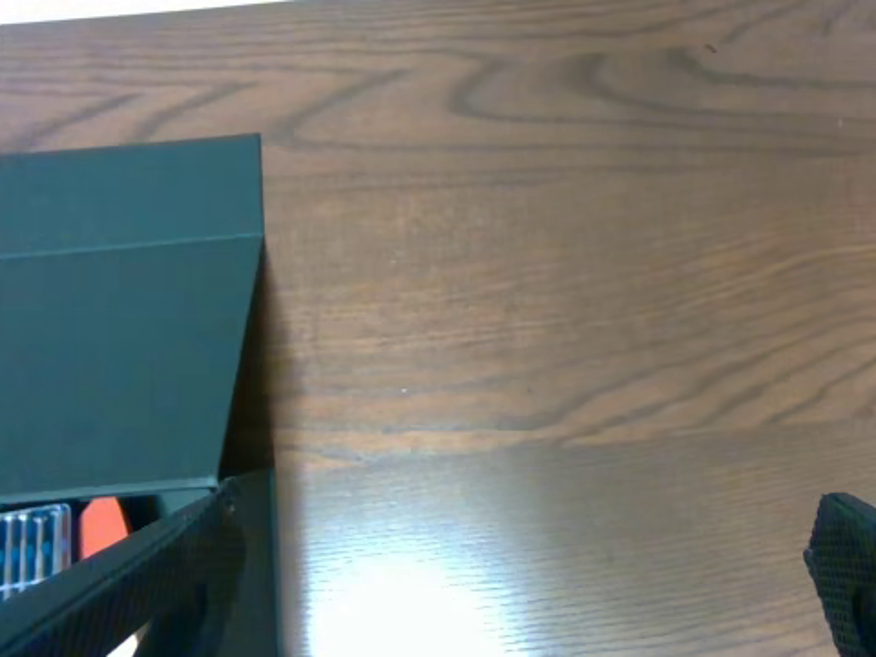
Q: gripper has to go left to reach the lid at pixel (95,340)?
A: Yes
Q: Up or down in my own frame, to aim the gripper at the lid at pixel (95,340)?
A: Down
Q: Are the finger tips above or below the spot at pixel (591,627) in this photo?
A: Above
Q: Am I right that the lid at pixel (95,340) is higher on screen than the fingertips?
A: Yes
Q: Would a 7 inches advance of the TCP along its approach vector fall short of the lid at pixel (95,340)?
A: Yes
